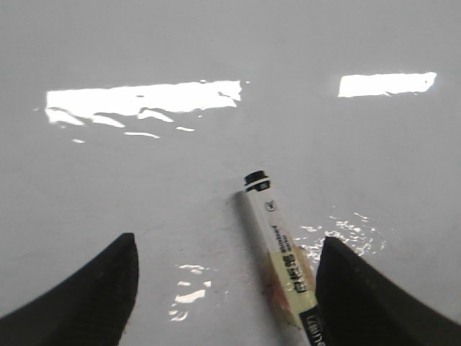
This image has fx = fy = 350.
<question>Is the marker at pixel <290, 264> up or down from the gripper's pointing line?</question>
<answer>Down.</answer>
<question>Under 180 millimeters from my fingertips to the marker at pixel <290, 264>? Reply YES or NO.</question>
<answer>YES.</answer>
